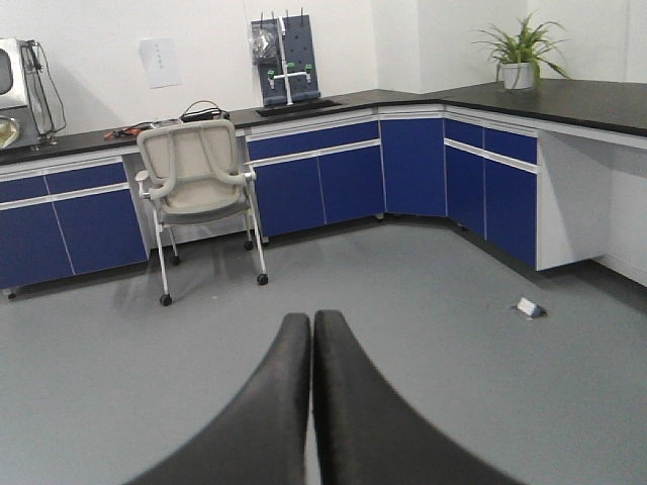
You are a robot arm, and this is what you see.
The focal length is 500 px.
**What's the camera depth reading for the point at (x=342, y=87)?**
11.2 ft.

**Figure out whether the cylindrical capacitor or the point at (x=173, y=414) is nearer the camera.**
I can't spot any cylindrical capacitor.

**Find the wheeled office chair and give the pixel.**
(x=197, y=172)

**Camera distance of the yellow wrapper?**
I can't see the yellow wrapper here.

